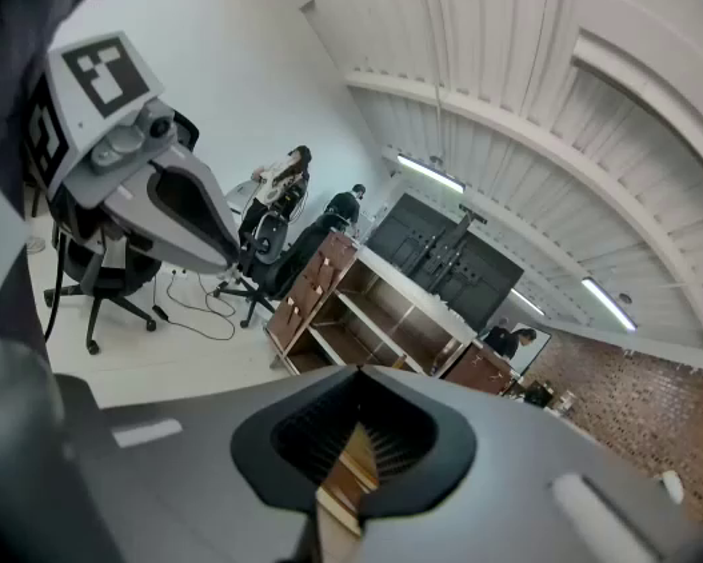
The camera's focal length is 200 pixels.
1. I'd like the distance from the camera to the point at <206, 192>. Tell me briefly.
That's 0.141 m.
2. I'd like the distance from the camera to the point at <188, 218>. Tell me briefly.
That's 0.147 m.
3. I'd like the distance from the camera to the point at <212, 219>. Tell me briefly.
That's 0.152 m.
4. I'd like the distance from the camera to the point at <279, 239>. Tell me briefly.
That's 1.421 m.
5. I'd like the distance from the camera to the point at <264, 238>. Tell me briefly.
That's 1.400 m.
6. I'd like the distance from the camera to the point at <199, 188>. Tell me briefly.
That's 0.137 m.
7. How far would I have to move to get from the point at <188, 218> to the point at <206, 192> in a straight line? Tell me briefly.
Approximately 0.029 m.
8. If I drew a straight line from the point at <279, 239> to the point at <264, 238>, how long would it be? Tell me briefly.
I get 0.110 m.
